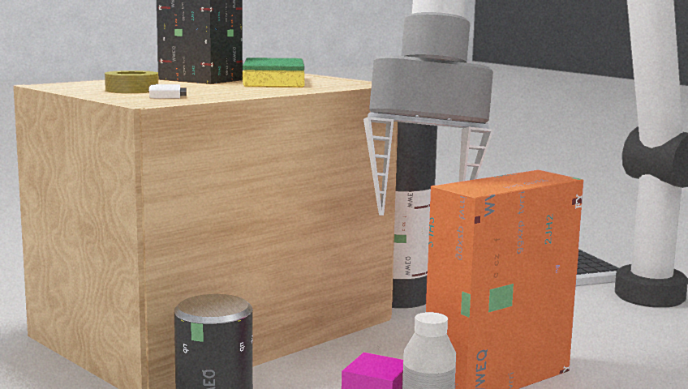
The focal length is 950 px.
> Quick one: depth of the spot at 561,377 (centimetres)?
It's about 102.3 cm away.
> What is the distance between the camera and the spot at 336,329 (centimetres)?
It's 111.9 cm away.
> Depth to the box near 505,275, please. Give it in centimetres.
94.4 cm or so.
